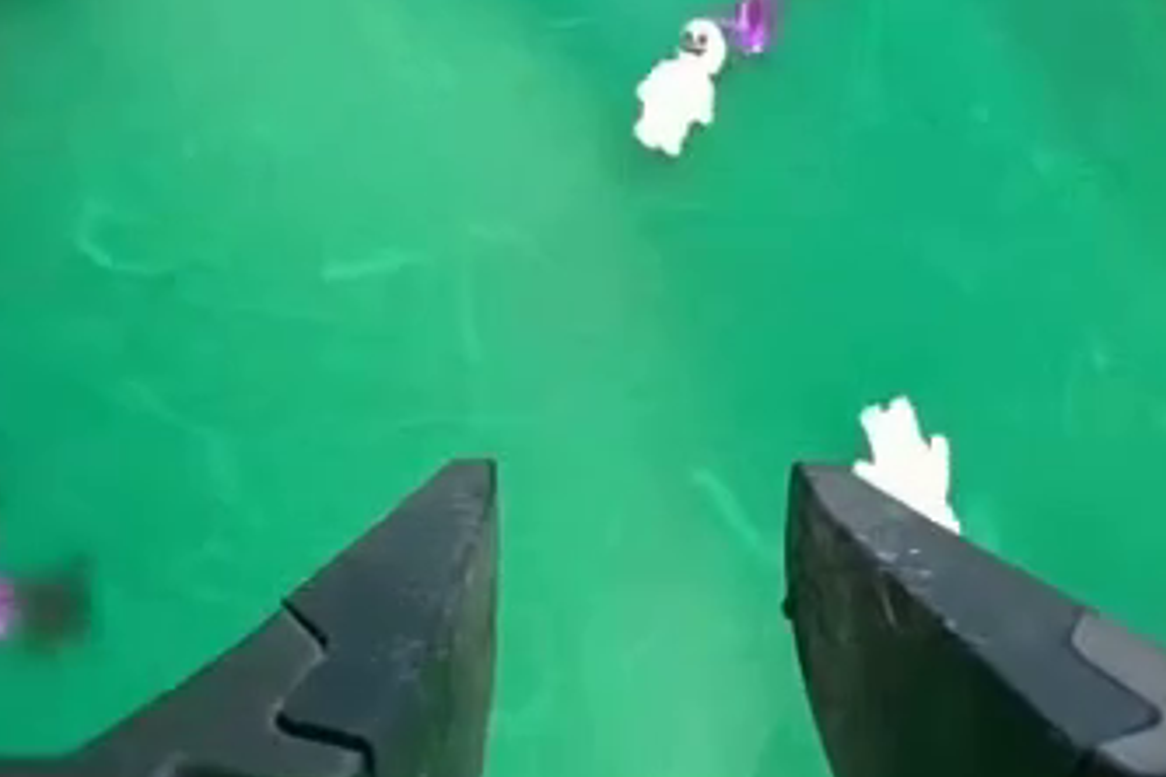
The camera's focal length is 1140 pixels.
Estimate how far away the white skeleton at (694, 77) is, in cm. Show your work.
Actual size ≈ 3.4 cm
Opposite edges: (644, 141), (723, 43)
Size in the image = √((723 - 644)² + (141 - 43)²) = 126 px
Depth = focal length × actual size / size in the image = 1140 × 3.4 / 126 = 30.8 cm
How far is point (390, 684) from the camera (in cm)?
6.5
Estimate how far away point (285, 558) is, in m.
0.30
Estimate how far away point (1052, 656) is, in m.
0.07
